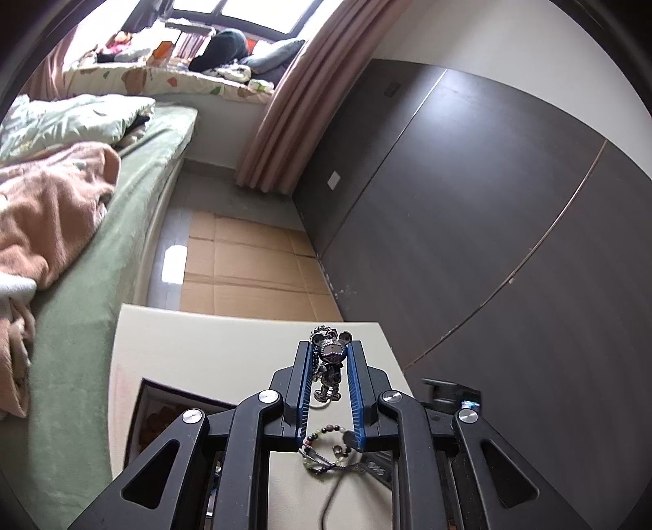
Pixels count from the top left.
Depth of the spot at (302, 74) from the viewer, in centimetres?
100.5 centimetres.
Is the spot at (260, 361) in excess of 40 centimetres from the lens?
No
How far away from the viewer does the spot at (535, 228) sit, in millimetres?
Around 480 millimetres.
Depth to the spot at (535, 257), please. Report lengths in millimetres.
It's about 479 millimetres away.
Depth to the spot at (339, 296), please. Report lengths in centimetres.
About 115.4 centimetres.
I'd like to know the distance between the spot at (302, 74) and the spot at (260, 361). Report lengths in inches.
Straight line: 55.8 inches.
